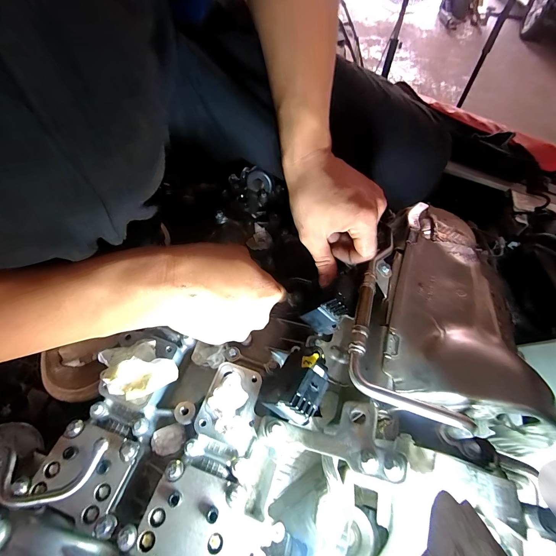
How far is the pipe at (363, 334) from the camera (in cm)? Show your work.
Opposite edges: (387, 247), (471, 431)
Physical size ≈ 19.2 cm
Apparent size = √((471 - 387)² + (431 - 247)²) = 202 px
Focal length ≈ 290 px
Depth = focal length × physical size / apparent size = 290 × 19.2 / 202 = 27.6 cm
